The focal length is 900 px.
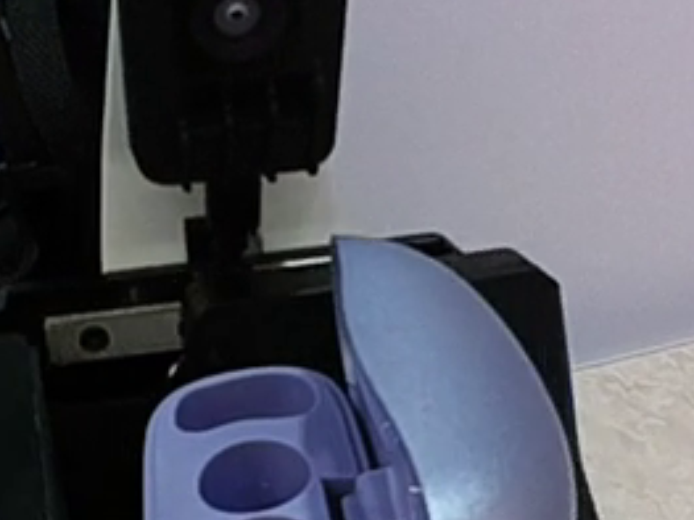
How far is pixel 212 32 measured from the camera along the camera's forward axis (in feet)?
0.463

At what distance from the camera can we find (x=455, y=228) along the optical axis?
2.417 feet

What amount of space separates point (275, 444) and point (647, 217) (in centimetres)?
73.1

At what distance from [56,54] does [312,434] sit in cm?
15.1

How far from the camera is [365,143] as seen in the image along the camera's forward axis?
682mm

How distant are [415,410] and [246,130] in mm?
85

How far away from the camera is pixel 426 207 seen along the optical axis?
0.722m

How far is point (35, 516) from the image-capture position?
0.126m

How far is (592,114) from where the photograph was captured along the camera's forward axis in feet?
2.351

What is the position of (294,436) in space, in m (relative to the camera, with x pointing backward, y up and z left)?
(-0.107, -0.021, 0.006)

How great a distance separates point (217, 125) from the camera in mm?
154

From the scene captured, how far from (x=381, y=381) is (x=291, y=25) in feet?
0.251

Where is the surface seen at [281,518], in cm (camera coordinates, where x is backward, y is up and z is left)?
(-9.4, -2.8, 0.7)

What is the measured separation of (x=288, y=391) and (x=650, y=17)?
66.0 cm

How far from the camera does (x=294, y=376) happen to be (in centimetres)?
11.5

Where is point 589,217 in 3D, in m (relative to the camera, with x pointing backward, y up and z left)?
(-0.765, 0.036, -0.211)

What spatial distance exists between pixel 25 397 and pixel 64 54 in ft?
0.353

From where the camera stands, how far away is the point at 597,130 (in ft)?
2.378
